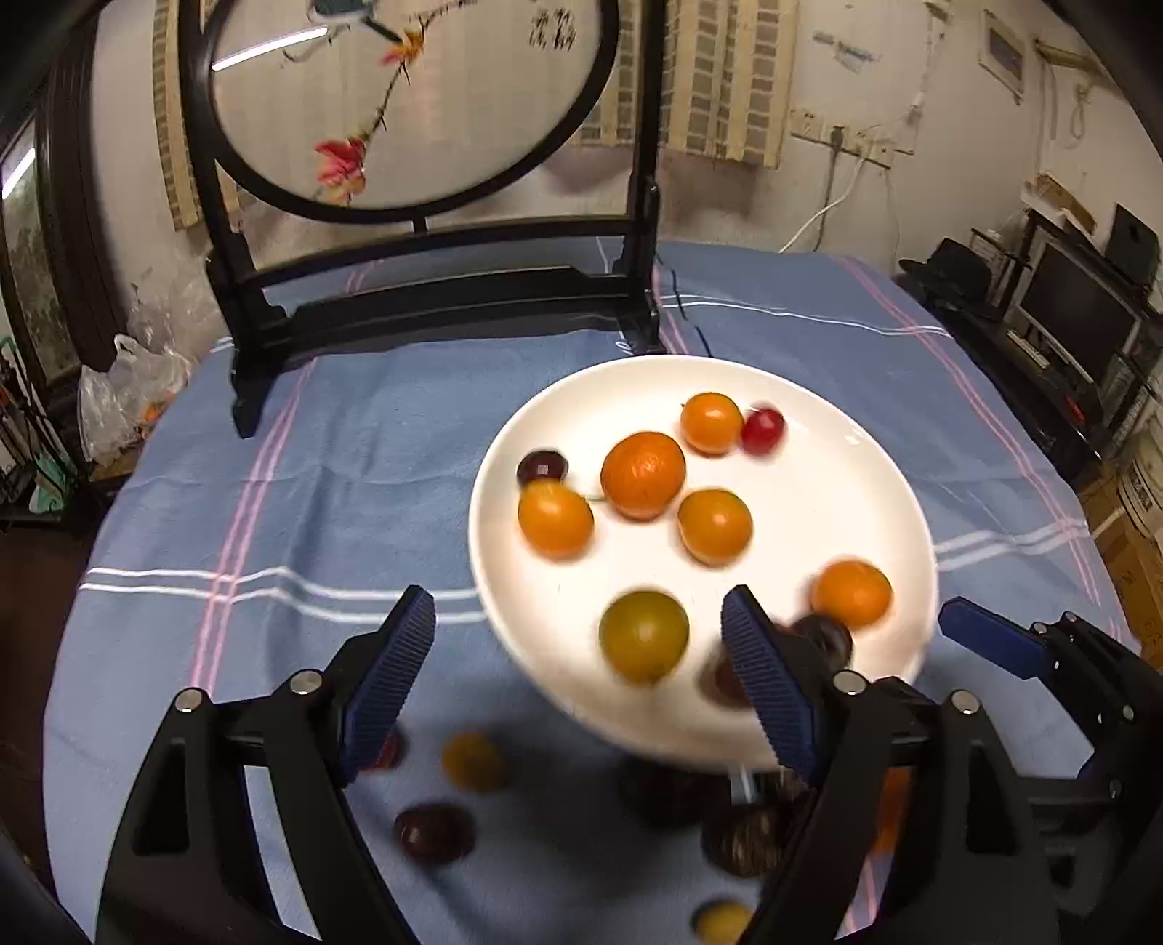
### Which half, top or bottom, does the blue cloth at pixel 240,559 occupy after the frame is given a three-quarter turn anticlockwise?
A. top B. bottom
A

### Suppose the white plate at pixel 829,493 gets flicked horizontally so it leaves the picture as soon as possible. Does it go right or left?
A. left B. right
B

